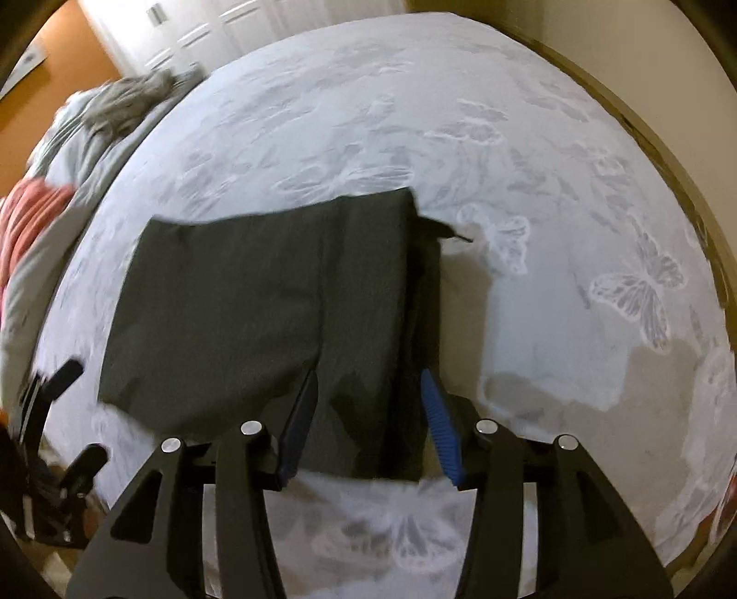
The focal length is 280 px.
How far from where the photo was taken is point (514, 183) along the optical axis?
0.712 feet

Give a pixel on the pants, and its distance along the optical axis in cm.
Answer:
(258, 314), 17.5 cm

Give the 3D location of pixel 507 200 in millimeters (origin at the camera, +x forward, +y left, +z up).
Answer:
(210, -118, 84)

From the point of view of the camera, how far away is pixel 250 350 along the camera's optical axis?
166 mm

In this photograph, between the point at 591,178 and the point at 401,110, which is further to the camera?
the point at 401,110

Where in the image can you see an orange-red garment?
[32,217]

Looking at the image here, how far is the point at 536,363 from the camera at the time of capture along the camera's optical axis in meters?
0.152

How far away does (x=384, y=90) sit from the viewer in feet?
1.133

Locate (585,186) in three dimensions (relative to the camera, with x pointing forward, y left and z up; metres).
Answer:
(0.202, -0.215, 0.112)

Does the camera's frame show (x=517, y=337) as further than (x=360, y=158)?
No

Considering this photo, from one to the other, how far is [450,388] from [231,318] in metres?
0.150

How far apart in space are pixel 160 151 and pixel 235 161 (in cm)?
43.4

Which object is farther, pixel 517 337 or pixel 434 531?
pixel 517 337

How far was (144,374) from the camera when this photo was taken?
17.6 cm

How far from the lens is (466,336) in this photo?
17.0 cm

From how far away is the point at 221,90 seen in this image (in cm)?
63.1

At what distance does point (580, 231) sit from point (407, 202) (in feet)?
0.502

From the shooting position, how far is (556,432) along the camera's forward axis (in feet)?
0.427

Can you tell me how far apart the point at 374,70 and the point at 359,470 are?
1.908 feet
